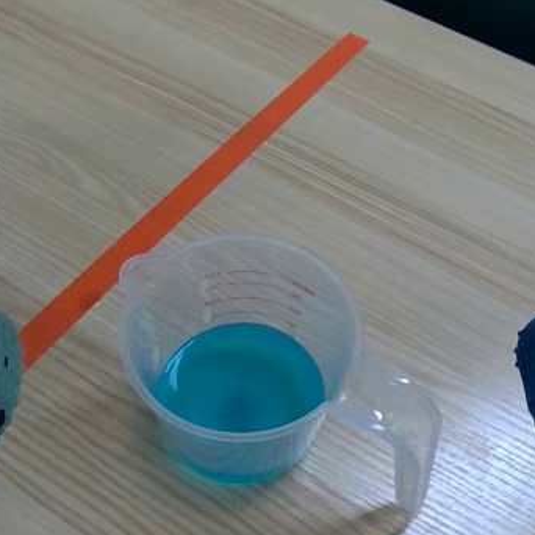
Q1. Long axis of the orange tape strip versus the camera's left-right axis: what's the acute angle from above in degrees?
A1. 56

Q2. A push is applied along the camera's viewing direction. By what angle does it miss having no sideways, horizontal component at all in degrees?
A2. 37

